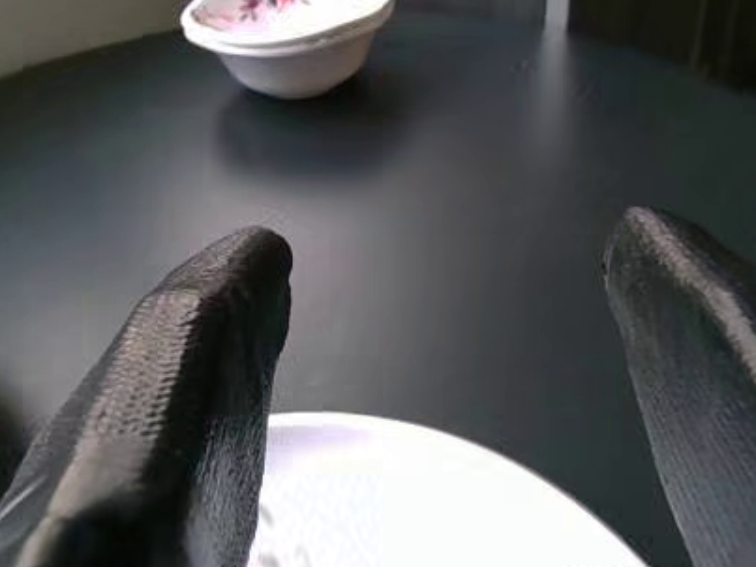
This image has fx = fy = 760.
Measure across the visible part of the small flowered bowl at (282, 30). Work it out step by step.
Real span ≈ 11.7 cm
Edge pixels: (182, 30), (378, 30)
Span in the image = 378 - 182 = 196 px
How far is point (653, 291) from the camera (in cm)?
8.8
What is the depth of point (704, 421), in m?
0.073
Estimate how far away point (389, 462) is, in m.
0.207
